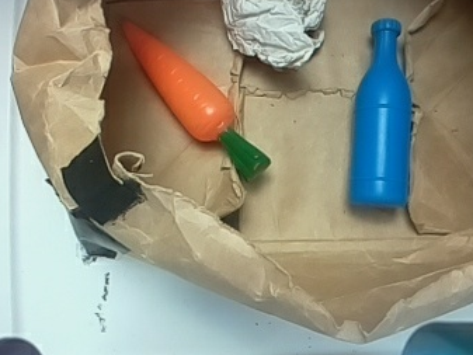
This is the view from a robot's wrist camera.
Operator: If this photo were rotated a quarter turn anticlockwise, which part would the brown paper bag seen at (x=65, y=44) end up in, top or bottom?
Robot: Bottom.
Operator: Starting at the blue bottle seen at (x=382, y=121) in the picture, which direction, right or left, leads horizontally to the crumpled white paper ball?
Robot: Left.
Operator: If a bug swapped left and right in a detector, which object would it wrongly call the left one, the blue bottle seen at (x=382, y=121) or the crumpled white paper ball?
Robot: The blue bottle.
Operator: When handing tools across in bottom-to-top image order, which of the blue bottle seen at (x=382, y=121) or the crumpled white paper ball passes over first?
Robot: The blue bottle.
